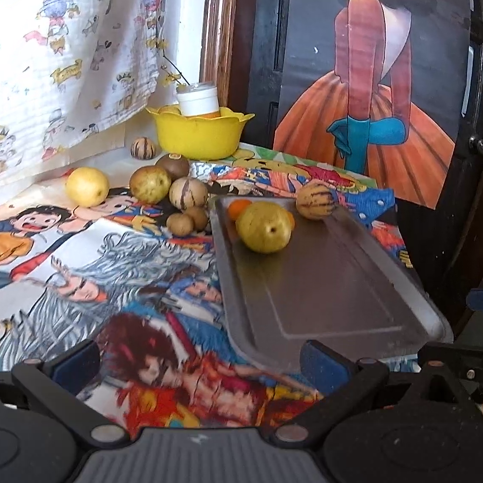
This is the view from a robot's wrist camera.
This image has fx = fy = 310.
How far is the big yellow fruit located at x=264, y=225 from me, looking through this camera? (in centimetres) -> 29cm
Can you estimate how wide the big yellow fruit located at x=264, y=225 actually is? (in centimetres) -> 5cm
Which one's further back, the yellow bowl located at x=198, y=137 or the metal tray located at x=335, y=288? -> the yellow bowl
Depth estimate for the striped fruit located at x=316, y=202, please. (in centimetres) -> 38cm
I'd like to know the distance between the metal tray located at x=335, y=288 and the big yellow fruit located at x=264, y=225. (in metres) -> 0.09m
